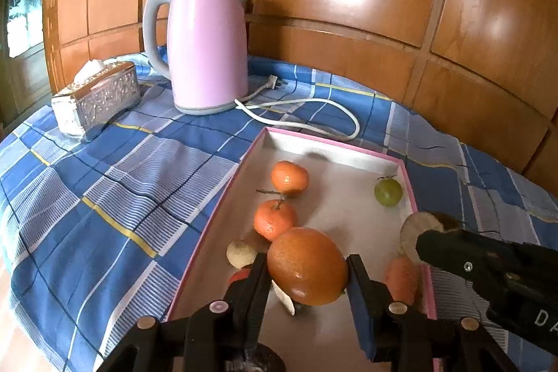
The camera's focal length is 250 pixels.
width of the round orange fruit at x=290, y=178 in scene (inches): 1.5
the blue checked cloth at x=98, y=226 depth (inches): 7.7
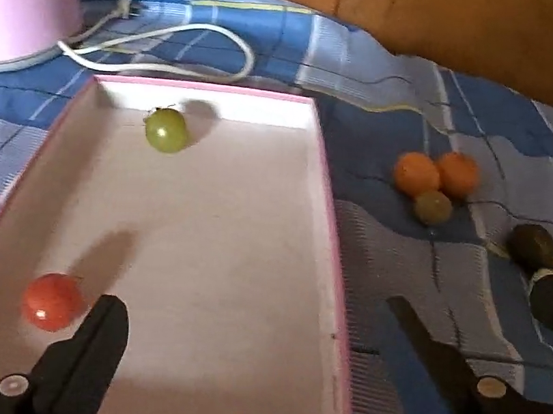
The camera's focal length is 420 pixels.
the orange at x=416, y=176 depth (inches): 11.8
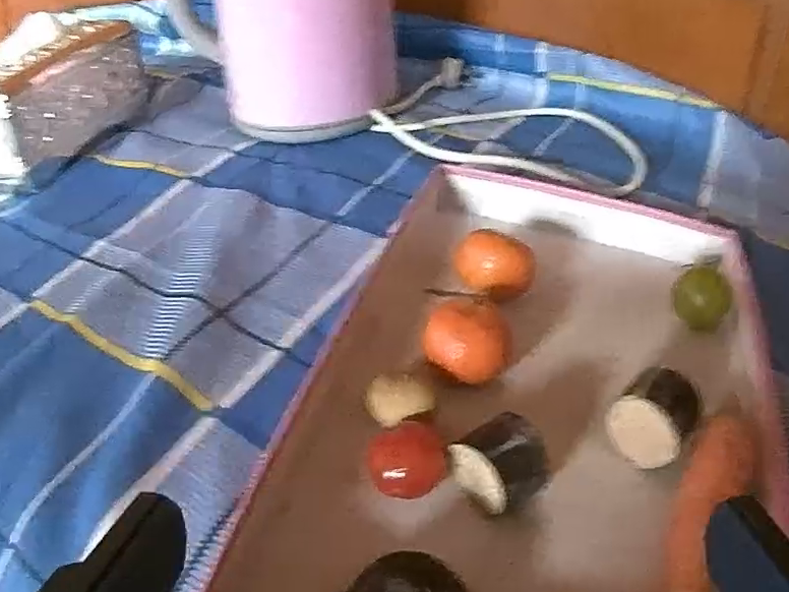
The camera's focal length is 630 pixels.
the dark cylindrical chunk at x=655, y=414 depth (inches): 9.2
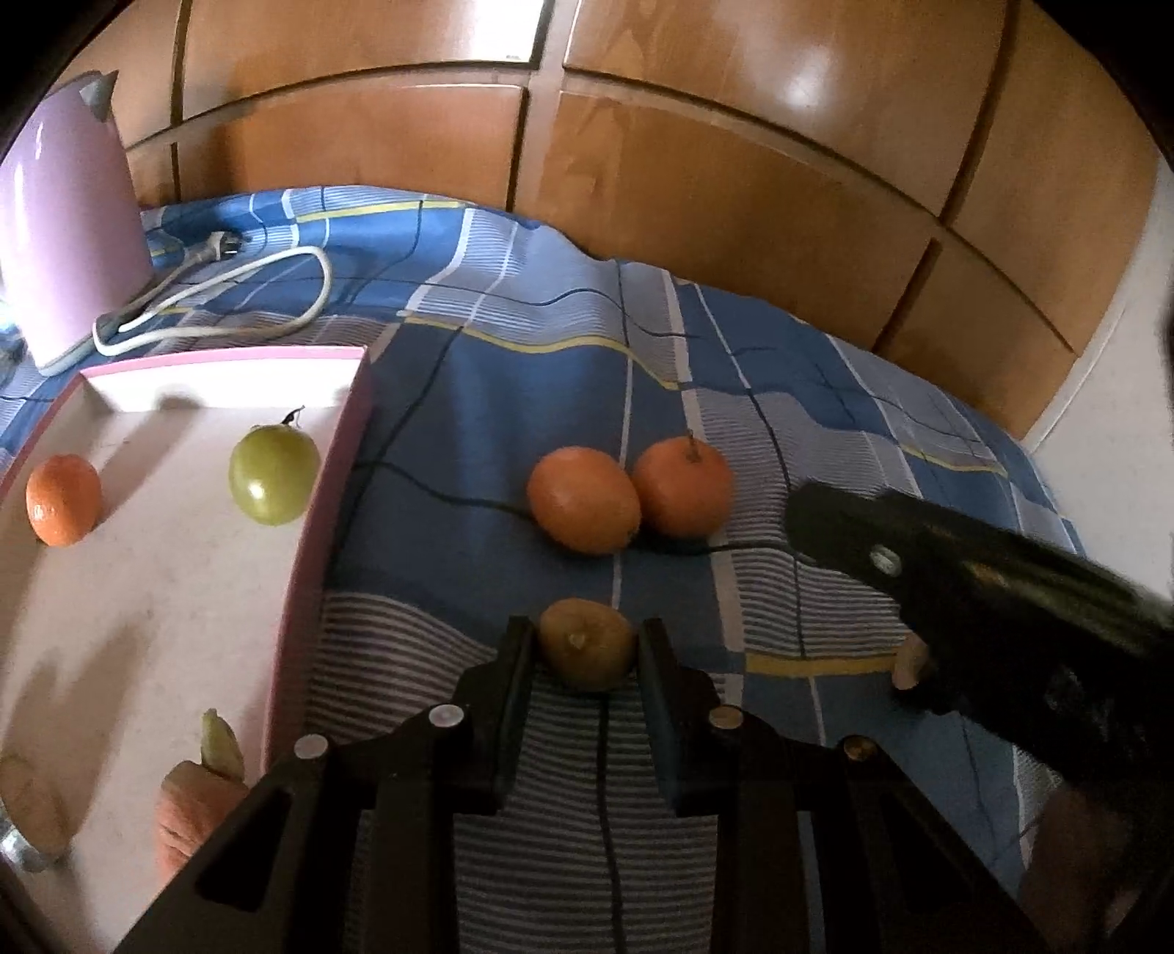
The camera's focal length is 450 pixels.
the green fruit at x=275, y=459 depth (inches): 4.6
